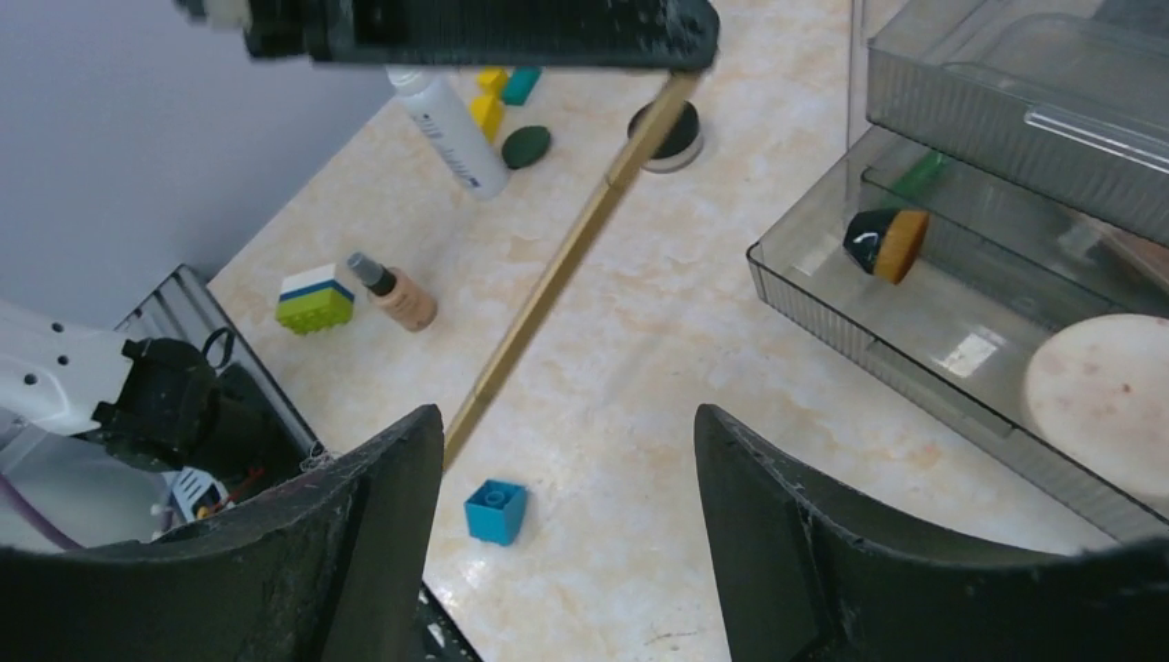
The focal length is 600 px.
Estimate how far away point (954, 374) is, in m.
0.37
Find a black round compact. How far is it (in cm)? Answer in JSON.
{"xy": [680, 151], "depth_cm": 49.9}
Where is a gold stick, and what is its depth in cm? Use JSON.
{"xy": [655, 124], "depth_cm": 14.7}
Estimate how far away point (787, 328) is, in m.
0.42
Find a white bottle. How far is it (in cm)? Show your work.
Location: (436, 109)
Opposite edges: (430, 141), (468, 113)
Apparent size = √((468 - 430)² + (141 - 113)²) = 47 px
True size ≈ 4.1 cm
Distance from the camera = focal length · true size / apparent size = 600 · 4.1 / 47 = 52.3 cm
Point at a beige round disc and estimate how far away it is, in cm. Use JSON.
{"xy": [1098, 368], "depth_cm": 28.1}
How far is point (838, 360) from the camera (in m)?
0.40
